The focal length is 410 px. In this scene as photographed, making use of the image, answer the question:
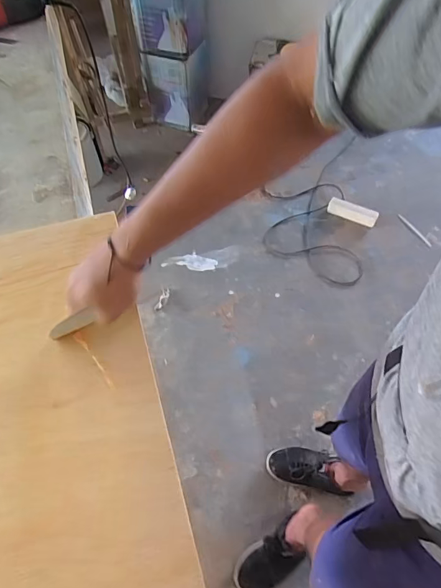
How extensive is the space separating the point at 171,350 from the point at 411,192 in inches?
46.51

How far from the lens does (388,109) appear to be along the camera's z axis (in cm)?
27.6

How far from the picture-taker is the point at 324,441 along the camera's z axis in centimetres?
125.2

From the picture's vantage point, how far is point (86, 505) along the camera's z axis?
0.433m

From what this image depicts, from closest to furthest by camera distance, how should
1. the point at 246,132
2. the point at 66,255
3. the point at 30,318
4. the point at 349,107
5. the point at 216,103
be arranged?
the point at 349,107 → the point at 246,132 → the point at 30,318 → the point at 66,255 → the point at 216,103

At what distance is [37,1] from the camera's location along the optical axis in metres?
0.983

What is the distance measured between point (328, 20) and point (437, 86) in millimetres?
96

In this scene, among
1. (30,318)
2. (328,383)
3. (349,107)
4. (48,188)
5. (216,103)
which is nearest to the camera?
(349,107)

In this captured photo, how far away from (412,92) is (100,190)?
1749 mm

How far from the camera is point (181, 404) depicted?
4.290 feet

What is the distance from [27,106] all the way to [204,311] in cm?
88.1

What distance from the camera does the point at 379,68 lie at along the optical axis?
0.835 ft

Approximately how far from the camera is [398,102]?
0.267 metres

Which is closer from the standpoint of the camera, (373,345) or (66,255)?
(66,255)

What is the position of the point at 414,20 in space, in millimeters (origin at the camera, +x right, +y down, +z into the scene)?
(106, -150, 226)

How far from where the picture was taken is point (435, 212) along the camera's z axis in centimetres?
171.6

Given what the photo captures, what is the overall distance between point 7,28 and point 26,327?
34.43 inches

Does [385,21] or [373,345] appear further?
[373,345]

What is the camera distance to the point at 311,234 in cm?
170.9

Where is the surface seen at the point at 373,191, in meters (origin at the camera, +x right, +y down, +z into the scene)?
(0.638, -0.428, 1.725)

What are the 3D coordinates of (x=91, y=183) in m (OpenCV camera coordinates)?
(-0.584, -0.501, 1.819)

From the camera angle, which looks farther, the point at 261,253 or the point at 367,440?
the point at 261,253

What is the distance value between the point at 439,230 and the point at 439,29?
5.512 feet
